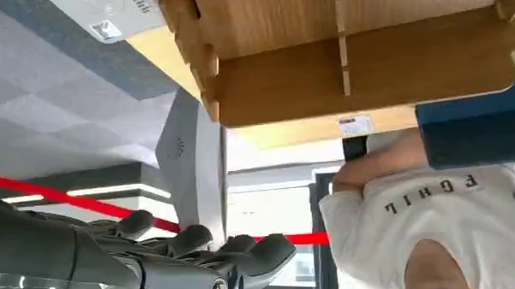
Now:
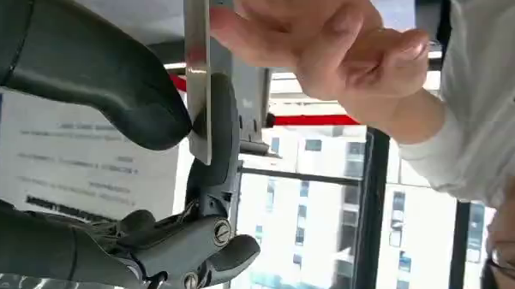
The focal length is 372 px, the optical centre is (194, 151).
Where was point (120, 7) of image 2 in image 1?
[75, 137]
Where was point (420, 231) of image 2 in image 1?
out of view
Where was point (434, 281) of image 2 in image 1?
out of view
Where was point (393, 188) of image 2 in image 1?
out of view
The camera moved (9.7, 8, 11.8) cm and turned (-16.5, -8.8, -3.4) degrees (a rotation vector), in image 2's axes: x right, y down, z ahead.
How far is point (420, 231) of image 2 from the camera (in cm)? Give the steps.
Match in image 1: out of view, so can't triangulate
Depth ≈ 293.3 cm
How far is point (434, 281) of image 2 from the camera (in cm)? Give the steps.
Match in image 1: out of view, so can't triangulate
Depth ≈ 282.8 cm
